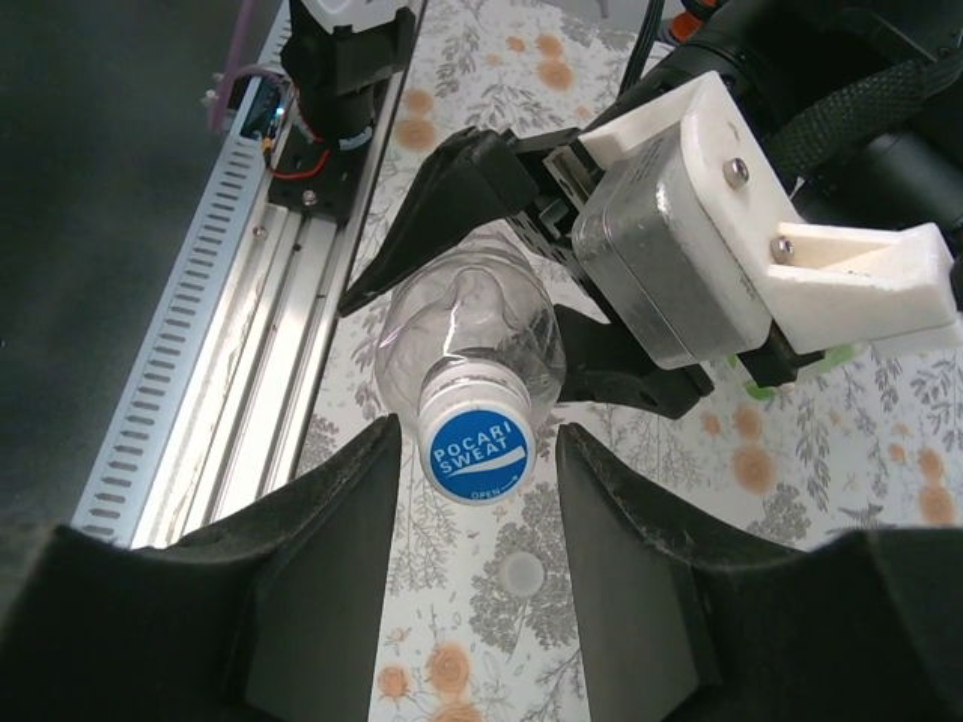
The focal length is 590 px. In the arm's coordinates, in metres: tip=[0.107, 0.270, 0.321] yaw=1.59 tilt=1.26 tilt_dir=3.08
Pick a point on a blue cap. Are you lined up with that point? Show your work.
Blue cap: at (477, 450)
Where the gripper would land if lowered straight down: (477, 434)
Error right in the image ≈ -0.001 m
Error up in the image ≈ -0.005 m
Image right, in the arm's axes = (cos(yaw), sin(yaw)) = (cos(1.59), sin(1.59)) = (-0.019, 1.000)
Image up, in the arm's axes = (-sin(yaw), cos(yaw)) = (-1.000, -0.019)
Move = error right × image right + error up × image up = -0.001 × (-0.019, 1.000) + (-0.005) × (-1.000, -0.019) = (0.005, -0.001) m
Goal = tip + move = (0.107, 0.270) + (0.005, -0.001) = (0.112, 0.269) m
Distance to move = √(0.005² + (-0.001)²) = 0.005 m
Lined up (within 0.02 m)? 0.005 < 0.02, so yes
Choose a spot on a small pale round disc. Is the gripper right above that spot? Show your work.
Small pale round disc: at (522, 570)
Where the gripper would land if lowered straight down: (477, 434)
Error right in the image ≈ 0.110 m
Error up in the image ≈ -0.020 m
Image right, in the arm's axes = (cos(yaw), sin(yaw)) = (cos(1.59), sin(1.59)) = (-0.019, 1.000)
Image up, in the arm's axes = (-sin(yaw), cos(yaw)) = (-1.000, -0.019)
Move = error right × image right + error up × image up = 0.110 × (-0.019, 1.000) + (-0.020) × (-1.000, -0.019) = (0.018, 0.110) m
Goal = tip + move = (0.107, 0.270) + (0.018, 0.110) = (0.125, 0.380) m
Distance to move = √(0.018² + 0.110²) = 0.111 m
Lined up (within 0.02 m)? 0.111 ≥ 0.02, so no
